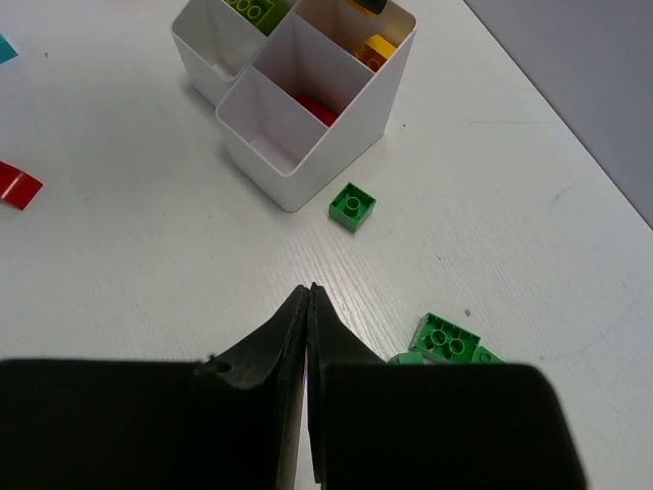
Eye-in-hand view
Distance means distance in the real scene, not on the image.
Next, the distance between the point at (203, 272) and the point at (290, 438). approx. 12.1 inches
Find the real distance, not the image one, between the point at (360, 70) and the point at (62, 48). approx. 14.4 inches
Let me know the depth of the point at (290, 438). approx. 3.0 inches
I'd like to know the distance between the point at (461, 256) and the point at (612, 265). approx. 5.9 inches
